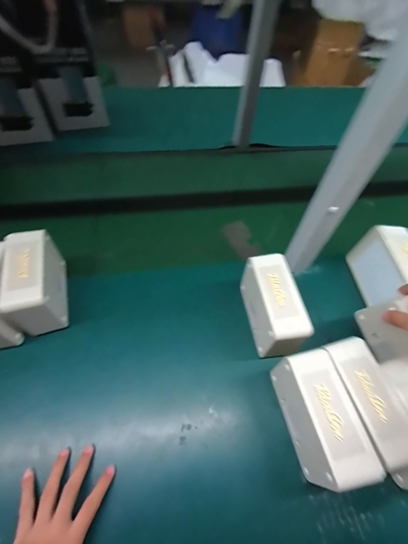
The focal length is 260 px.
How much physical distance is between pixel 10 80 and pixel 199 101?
62.8 cm

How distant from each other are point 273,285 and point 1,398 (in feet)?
1.44

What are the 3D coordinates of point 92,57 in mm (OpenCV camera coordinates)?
(-276, -533, 645)

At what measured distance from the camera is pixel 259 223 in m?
0.62

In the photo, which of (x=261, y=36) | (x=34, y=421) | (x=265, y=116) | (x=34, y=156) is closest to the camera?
(x=34, y=421)

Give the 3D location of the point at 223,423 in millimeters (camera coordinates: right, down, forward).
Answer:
(31, 240, 413)

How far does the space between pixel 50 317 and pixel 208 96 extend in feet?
3.32

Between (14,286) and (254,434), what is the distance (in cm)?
40.9

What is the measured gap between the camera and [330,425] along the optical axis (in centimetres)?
28.7

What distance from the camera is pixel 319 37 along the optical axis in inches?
77.68

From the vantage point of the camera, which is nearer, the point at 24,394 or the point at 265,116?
the point at 24,394

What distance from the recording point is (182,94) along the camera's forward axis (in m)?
0.97

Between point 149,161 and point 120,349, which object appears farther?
point 149,161

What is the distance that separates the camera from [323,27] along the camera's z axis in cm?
192.5

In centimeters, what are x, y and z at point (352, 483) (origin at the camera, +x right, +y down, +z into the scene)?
(15.2, 21.6, 26.6)

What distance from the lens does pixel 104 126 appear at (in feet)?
2.54

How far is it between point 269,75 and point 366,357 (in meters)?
1.58

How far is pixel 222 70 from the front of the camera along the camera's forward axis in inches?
60.39

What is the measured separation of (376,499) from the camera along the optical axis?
33.7 cm

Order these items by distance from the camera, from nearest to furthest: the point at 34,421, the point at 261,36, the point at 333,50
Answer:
1. the point at 34,421
2. the point at 261,36
3. the point at 333,50

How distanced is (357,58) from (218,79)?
4.495 feet

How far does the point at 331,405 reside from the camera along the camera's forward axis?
29.9 centimetres

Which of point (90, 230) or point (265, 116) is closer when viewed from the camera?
point (90, 230)
